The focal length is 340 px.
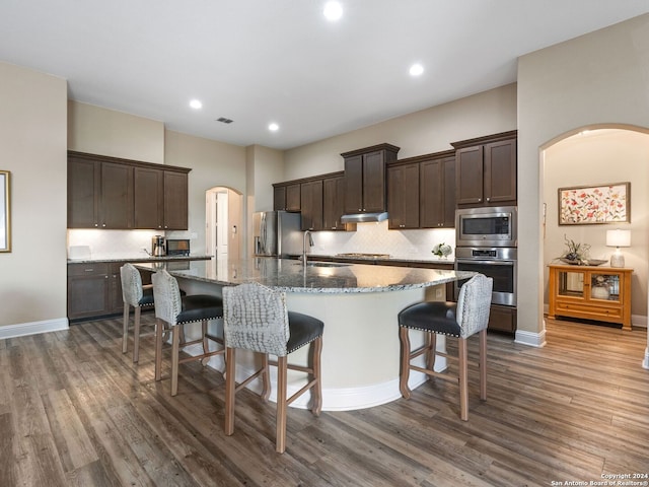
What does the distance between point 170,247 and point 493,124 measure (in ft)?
17.7

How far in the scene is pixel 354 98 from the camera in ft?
16.3

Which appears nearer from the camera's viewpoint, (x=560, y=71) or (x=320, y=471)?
(x=320, y=471)

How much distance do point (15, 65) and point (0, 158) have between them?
114 cm

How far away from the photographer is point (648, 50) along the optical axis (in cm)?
310

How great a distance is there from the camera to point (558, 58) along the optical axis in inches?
142

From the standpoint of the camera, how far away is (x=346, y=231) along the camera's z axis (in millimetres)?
6543

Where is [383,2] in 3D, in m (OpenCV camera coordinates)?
(0.51, -2.07, 2.93)

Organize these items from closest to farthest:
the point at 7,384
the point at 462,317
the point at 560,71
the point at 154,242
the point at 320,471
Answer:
1. the point at 320,471
2. the point at 462,317
3. the point at 7,384
4. the point at 560,71
5. the point at 154,242

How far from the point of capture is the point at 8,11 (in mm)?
3100

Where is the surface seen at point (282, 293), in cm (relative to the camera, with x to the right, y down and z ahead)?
(-23, 27, 184)

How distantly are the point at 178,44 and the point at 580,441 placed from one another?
15.3 feet

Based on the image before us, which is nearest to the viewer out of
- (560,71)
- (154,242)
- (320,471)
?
(320,471)

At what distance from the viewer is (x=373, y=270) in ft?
9.94

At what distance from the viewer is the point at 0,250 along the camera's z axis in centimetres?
400

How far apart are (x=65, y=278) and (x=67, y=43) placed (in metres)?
2.81

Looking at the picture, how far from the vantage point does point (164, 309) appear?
2.59 m

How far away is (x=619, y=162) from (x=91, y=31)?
6715mm

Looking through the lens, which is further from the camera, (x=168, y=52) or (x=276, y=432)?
(x=168, y=52)

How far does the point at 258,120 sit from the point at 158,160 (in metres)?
1.83

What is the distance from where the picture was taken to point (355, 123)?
602 cm

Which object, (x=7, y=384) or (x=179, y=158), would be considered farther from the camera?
(x=179, y=158)

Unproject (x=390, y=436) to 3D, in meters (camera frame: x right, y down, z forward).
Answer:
(0.40, 1.15, 2.03)
